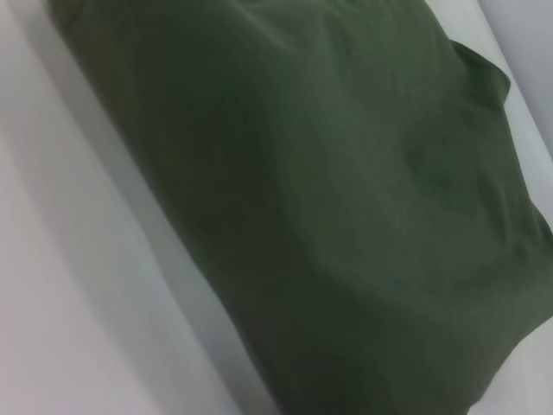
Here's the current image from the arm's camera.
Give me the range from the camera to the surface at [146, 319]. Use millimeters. 156
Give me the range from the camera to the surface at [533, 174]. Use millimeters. 538
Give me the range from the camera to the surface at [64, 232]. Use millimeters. 146
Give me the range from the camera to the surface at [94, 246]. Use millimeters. 152
